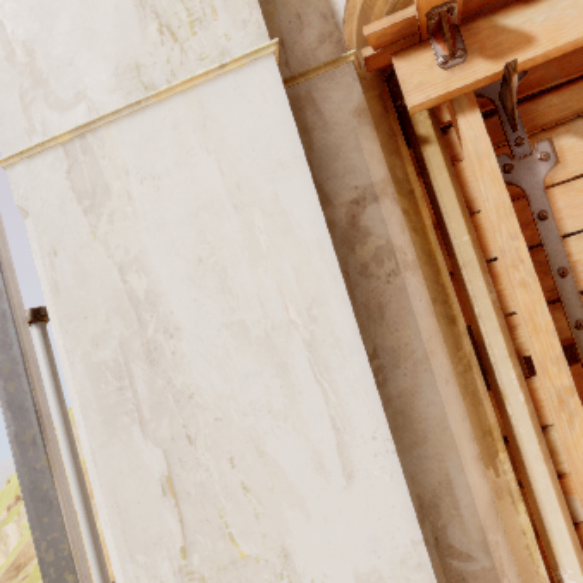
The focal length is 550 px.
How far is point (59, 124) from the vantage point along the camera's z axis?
188 centimetres

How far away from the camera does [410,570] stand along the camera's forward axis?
1498mm

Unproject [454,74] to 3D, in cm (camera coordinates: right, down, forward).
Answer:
(52, -68, 170)

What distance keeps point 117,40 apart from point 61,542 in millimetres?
1727

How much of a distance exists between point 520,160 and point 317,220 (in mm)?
790

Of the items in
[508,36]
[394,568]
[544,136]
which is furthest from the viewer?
[544,136]

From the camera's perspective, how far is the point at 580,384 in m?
1.78

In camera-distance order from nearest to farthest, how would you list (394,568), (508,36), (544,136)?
(394,568) → (508,36) → (544,136)

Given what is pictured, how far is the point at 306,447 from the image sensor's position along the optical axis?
1597mm

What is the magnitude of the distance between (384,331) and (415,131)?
724 mm

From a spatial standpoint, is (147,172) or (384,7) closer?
(147,172)

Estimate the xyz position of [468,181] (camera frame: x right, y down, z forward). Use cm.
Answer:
(63, -39, 191)

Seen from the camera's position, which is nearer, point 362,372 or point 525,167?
point 362,372

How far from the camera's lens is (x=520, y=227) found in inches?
73.0

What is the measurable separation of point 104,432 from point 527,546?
1.41 m

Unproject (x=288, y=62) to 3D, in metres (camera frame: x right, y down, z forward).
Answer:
(-0.01, -0.79, 1.92)

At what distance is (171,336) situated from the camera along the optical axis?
1738mm

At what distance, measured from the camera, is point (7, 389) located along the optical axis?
207 centimetres

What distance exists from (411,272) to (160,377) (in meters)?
0.87

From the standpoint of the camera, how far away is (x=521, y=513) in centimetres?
173

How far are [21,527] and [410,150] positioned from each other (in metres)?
32.2

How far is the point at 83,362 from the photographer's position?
182 centimetres

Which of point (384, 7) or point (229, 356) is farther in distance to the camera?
point (384, 7)
